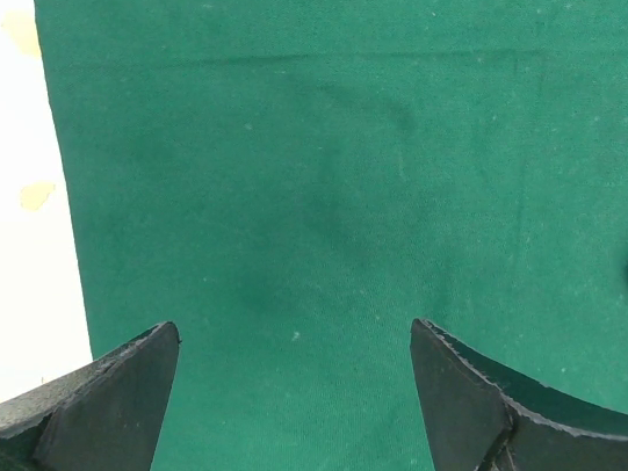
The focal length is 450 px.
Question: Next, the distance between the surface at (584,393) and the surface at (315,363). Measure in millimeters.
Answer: The surface at (584,393) and the surface at (315,363) are 144 mm apart.

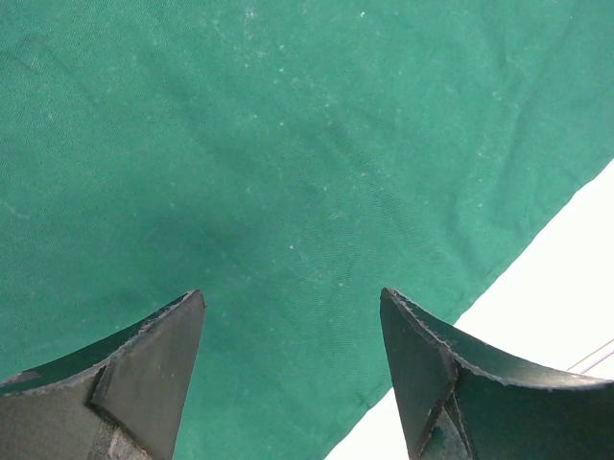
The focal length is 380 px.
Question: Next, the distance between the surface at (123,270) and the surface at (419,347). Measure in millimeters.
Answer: The surface at (123,270) and the surface at (419,347) are 158 mm apart.

